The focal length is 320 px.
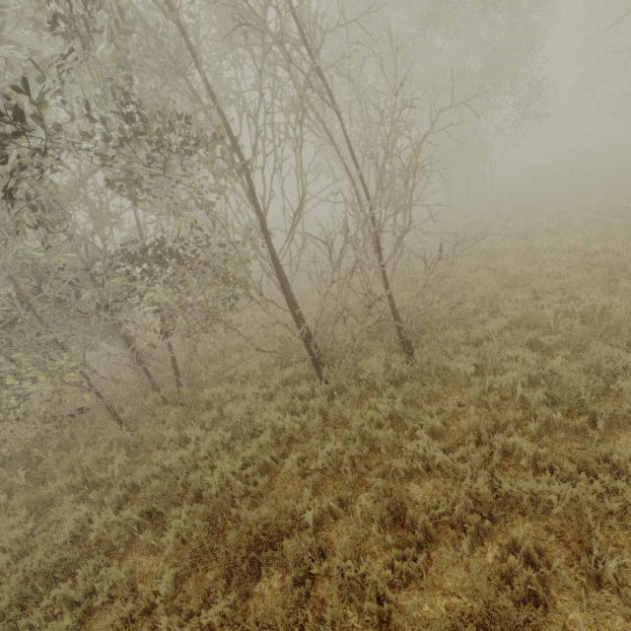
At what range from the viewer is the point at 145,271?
276 inches

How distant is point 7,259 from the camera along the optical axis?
213 inches

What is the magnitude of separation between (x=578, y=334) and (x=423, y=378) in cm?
276

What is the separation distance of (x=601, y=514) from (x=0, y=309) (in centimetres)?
1005

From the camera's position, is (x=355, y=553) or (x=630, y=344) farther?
(x=630, y=344)

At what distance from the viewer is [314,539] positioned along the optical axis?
373 centimetres

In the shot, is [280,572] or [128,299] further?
[128,299]

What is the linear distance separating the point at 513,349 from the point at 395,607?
4.25 meters

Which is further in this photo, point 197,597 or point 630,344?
point 630,344

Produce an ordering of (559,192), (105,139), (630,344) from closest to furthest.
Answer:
(105,139), (630,344), (559,192)

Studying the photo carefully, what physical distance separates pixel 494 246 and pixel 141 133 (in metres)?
10.1

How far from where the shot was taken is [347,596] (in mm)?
3398

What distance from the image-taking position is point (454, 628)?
109 inches

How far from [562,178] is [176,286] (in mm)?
19911

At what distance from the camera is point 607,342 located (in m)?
5.46

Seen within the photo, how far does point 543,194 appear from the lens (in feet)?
53.3

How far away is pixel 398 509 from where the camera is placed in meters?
3.97

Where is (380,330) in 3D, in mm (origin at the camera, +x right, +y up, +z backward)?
(1698, -402, -8297)

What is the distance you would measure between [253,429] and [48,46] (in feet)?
24.9

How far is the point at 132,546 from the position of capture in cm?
488

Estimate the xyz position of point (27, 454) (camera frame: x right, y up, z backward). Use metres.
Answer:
(-6.71, -3.22, -7.34)

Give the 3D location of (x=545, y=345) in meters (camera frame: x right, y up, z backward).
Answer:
(4.26, -0.56, -5.83)

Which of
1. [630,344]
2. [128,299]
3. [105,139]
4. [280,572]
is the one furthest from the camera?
[128,299]
